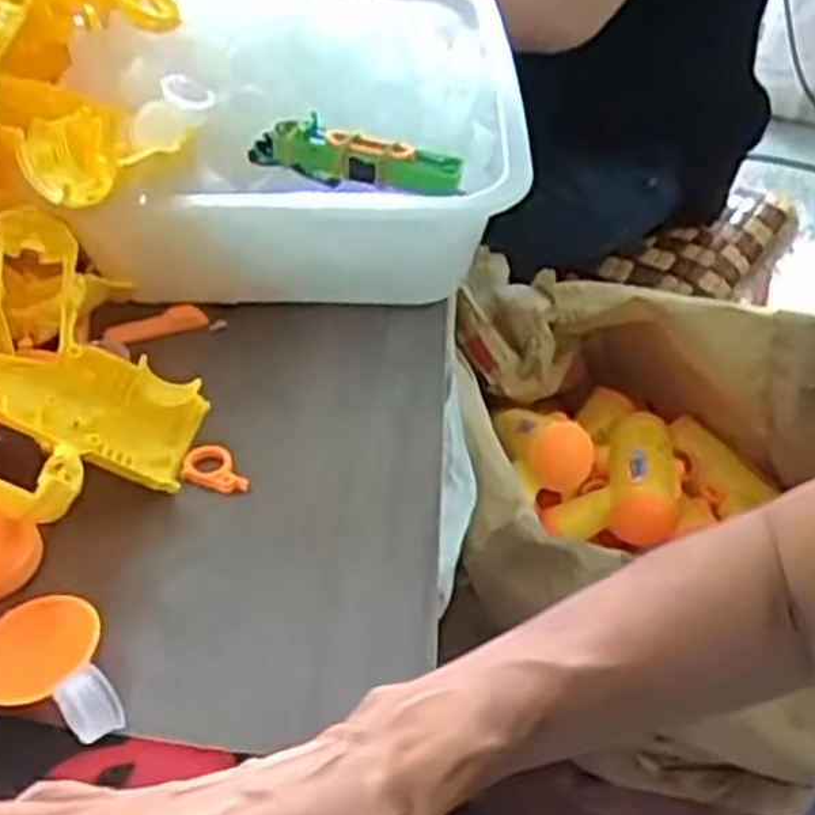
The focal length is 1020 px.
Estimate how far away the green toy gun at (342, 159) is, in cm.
60.4
